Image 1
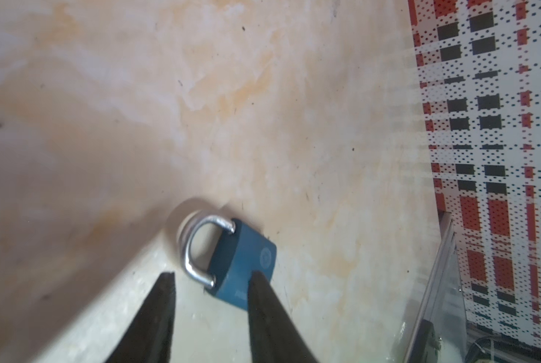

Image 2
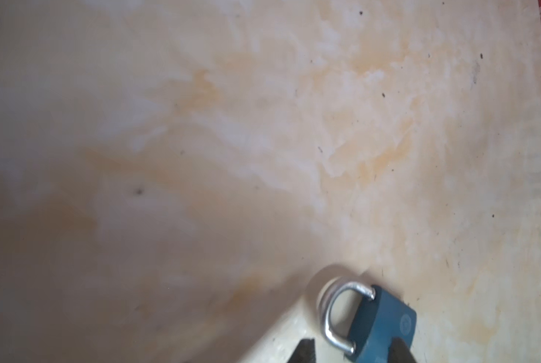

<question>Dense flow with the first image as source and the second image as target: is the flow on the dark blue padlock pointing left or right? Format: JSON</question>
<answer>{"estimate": "right"}</answer>
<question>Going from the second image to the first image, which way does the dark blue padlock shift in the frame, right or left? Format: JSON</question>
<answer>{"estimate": "left"}</answer>
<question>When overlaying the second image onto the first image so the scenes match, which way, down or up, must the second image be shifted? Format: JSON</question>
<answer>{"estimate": "up"}</answer>
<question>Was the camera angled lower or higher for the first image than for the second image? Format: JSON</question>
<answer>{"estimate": "lower"}</answer>
